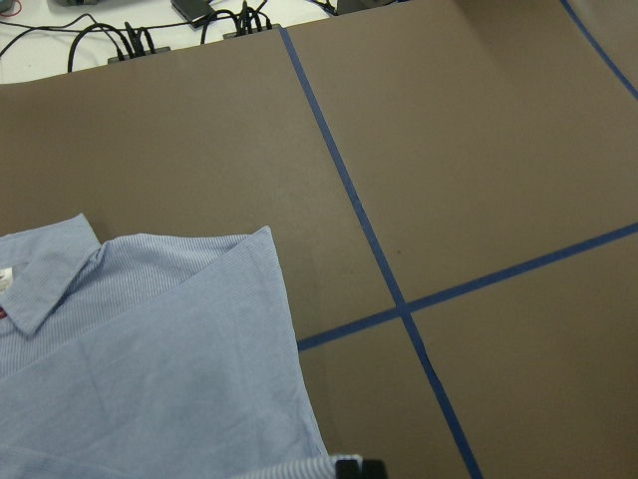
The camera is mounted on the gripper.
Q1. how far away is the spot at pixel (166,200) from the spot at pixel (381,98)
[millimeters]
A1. 278 millimetres

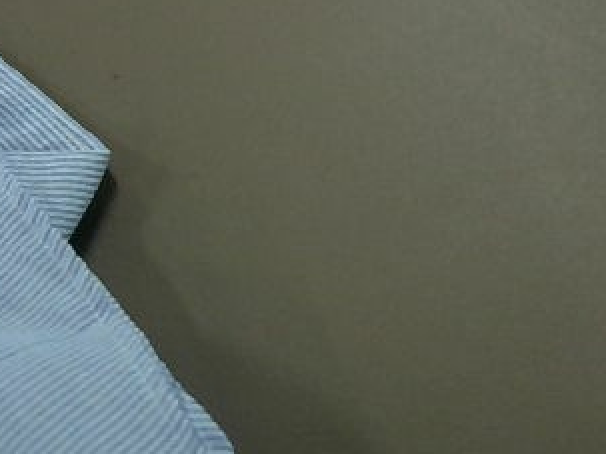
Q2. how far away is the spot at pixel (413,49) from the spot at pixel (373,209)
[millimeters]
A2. 57 millimetres

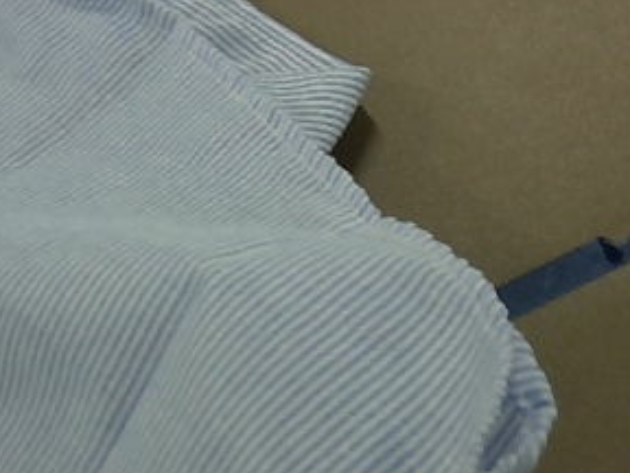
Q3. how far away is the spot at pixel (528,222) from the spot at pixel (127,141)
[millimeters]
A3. 118 millimetres

